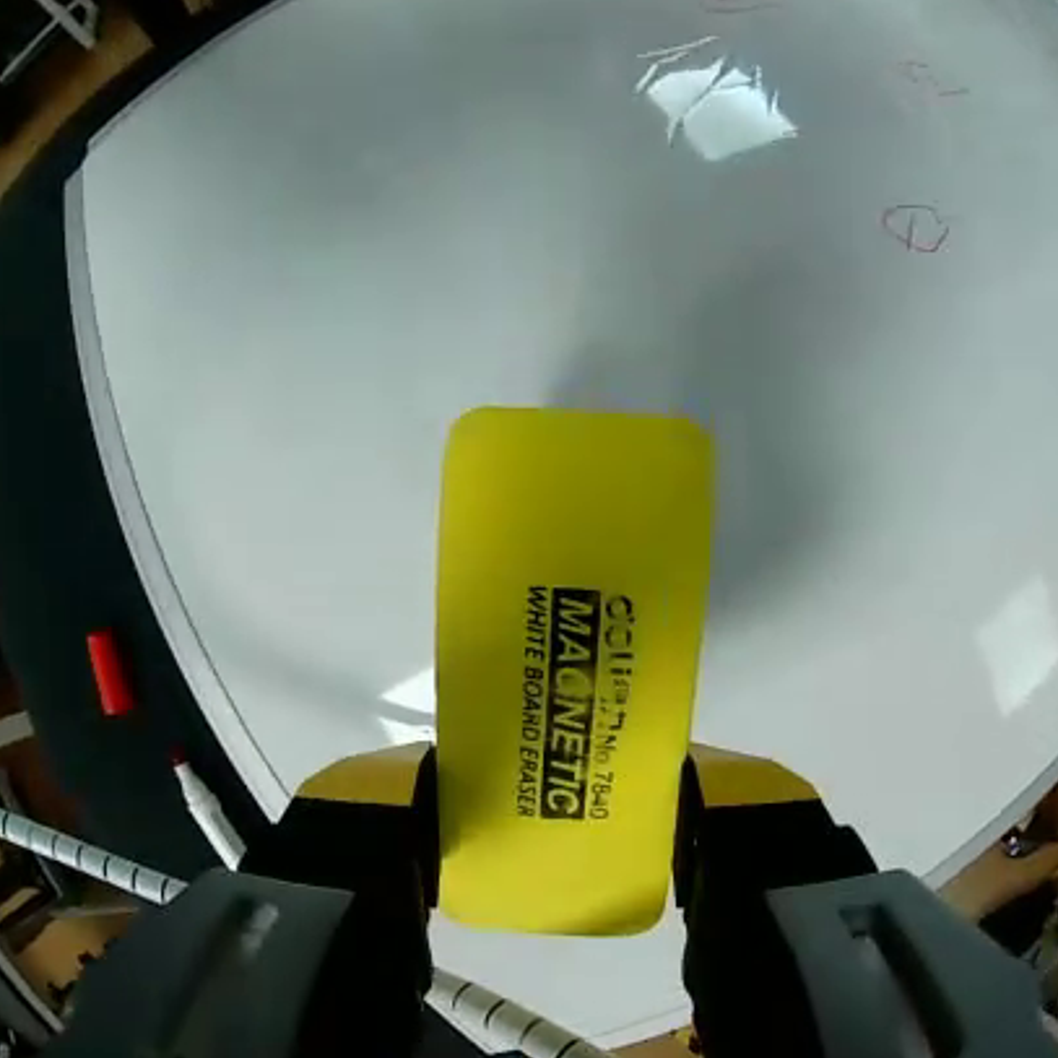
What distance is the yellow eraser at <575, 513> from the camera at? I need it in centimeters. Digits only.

9.0

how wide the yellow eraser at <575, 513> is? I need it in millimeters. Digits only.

43

